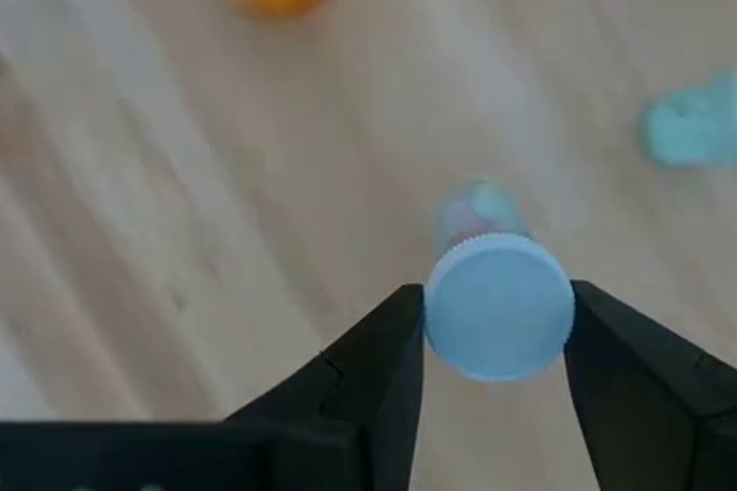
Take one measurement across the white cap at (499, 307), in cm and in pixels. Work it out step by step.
True size ≈ 2.6 cm
Edges: (499, 235), (499, 380)
Size in pixels = 380 - 235 = 145 px
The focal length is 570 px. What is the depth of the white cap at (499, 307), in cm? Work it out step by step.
Distance = focal length × true size / size in pixels = 570 × 2.6 / 145 = 10.2 cm
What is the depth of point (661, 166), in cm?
17.4
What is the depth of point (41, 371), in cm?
31.6
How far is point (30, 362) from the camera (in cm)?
31.5
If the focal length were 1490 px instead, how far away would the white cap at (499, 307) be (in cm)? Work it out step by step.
Distance = focal length × true size / size in pixels = 1490 × 2.6 / 145 = 26.7 cm
